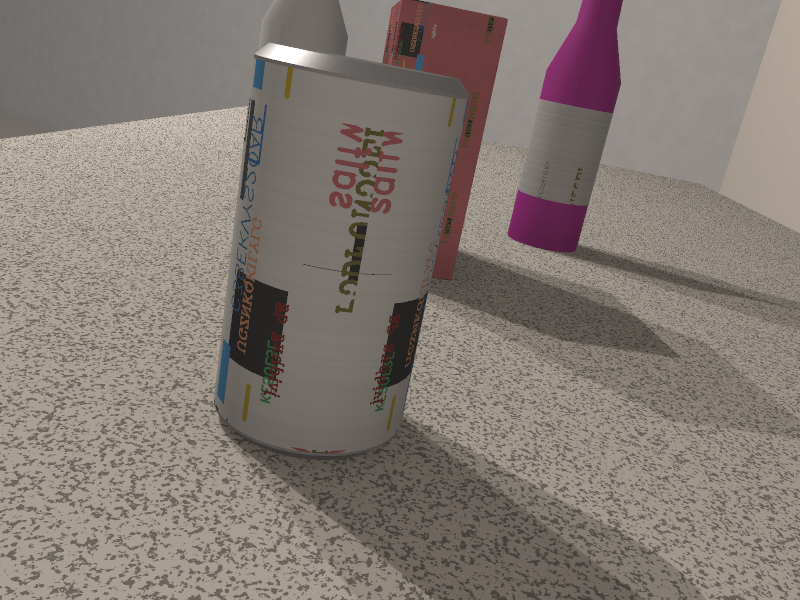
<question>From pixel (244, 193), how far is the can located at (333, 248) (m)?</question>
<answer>approximately 0.034 m</answer>
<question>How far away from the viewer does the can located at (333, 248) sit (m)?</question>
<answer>approximately 0.206 m</answer>
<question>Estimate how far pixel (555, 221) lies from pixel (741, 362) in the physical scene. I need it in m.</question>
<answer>approximately 0.216 m</answer>
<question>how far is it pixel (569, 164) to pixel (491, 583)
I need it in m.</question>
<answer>approximately 0.439 m</answer>
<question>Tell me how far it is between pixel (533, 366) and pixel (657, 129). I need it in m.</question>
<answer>approximately 2.647 m</answer>
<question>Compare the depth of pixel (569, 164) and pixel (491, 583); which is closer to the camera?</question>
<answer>pixel (491, 583)</answer>
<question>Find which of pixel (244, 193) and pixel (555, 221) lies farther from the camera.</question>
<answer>pixel (555, 221)</answer>
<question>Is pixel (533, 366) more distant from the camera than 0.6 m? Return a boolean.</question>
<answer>false</answer>
